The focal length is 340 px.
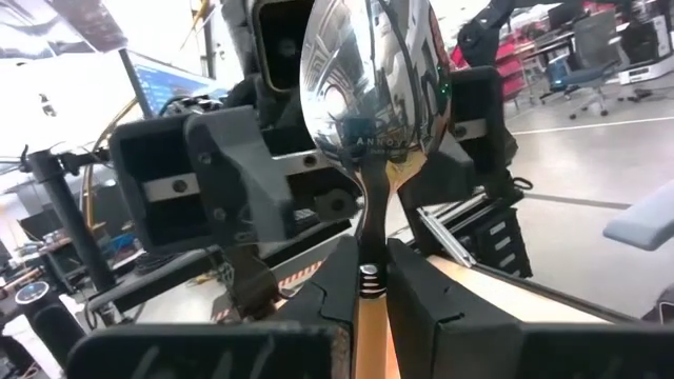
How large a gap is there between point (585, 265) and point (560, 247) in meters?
0.237

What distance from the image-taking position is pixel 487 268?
0.597 meters

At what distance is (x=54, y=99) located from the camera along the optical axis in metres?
4.060

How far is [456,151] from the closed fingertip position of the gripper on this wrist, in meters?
0.043

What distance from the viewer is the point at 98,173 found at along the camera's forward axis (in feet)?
3.068

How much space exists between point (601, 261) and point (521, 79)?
438.7 cm

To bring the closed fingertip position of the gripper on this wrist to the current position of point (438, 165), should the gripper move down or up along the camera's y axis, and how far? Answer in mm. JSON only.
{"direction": "up", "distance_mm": 28}

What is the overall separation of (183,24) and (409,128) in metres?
3.693

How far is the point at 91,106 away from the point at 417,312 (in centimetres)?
530.6

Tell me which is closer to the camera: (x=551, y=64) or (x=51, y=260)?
(x=51, y=260)

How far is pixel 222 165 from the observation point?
14.1 cm

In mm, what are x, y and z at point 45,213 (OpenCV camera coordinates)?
(-3933, 275, 4508)

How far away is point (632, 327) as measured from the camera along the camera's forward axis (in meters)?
0.035

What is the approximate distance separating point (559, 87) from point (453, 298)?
584.2 cm

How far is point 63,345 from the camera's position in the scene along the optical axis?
144.8 cm

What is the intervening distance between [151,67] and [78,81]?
14.494 ft

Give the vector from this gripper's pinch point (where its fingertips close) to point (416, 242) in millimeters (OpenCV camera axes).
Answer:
(152, 87, 616)

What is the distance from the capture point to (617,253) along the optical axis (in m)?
1.789

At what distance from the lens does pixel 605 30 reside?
3953 millimetres

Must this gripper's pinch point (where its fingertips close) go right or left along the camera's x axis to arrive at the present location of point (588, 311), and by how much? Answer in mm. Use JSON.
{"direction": "right", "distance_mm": 302}

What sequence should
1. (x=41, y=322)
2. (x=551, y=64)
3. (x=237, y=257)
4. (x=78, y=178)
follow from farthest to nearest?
(x=551, y=64), (x=41, y=322), (x=78, y=178), (x=237, y=257)

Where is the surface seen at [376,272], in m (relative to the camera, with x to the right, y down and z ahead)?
(0.010, 0.022, 0.096)

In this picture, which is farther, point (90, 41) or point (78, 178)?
point (90, 41)

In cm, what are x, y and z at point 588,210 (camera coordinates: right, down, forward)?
(168.2, 11.8, 229.0)

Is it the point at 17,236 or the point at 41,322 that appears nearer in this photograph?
the point at 41,322

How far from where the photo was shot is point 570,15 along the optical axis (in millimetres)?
4494

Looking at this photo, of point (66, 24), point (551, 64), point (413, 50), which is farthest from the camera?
point (551, 64)
